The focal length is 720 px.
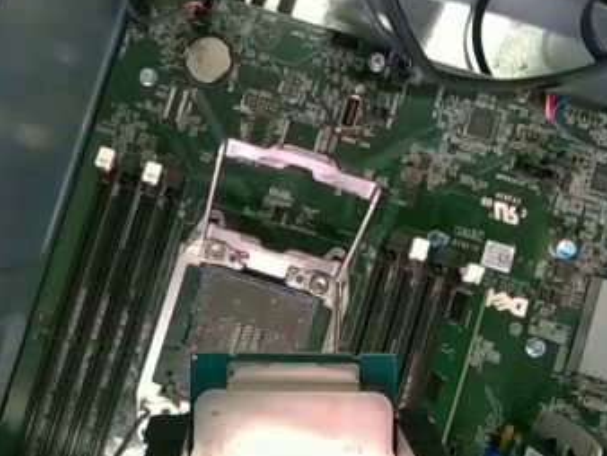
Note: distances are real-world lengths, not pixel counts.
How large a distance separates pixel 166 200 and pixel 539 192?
0.532 ft

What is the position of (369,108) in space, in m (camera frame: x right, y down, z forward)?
(0.028, -0.053, 0.312)

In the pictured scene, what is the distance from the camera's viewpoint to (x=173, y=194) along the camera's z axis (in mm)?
300

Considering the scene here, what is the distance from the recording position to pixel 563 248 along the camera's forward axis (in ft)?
1.031

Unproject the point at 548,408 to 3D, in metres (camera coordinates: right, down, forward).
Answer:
(0.104, 0.076, 0.319)

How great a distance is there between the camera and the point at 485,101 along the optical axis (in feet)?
1.036

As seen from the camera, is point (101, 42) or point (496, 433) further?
point (496, 433)

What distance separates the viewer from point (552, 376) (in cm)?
31.9

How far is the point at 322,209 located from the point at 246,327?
60 mm

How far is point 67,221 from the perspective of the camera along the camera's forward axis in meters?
0.303

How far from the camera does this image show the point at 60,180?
0.290 m

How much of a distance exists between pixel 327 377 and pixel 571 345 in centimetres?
19.4

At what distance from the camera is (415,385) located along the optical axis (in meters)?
0.312

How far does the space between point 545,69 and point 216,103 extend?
15.1 centimetres

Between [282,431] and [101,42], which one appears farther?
[101,42]

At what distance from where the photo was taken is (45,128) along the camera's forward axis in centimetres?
24.4

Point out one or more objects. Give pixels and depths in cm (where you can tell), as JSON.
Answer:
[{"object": "bare socket", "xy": [254, 316], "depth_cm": 30.8}, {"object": "cover", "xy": [302, 162]}]

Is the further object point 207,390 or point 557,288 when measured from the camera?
point 557,288
